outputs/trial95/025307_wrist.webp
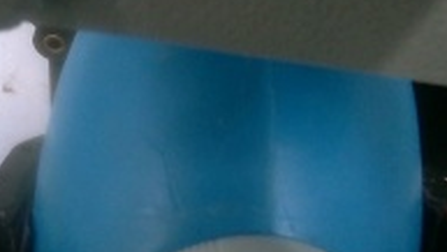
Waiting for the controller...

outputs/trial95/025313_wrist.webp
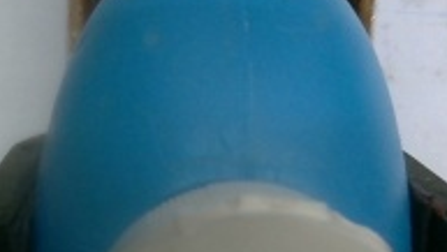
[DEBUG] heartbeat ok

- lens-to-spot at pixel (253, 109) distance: 0.072 m
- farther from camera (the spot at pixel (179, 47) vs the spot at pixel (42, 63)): the spot at pixel (42, 63)
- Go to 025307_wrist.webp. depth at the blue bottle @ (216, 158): 0.067 m
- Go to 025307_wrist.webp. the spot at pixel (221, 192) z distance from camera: 0.067 m
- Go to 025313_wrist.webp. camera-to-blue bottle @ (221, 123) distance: 0.070 m
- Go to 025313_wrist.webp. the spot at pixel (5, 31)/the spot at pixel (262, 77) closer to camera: the spot at pixel (262, 77)
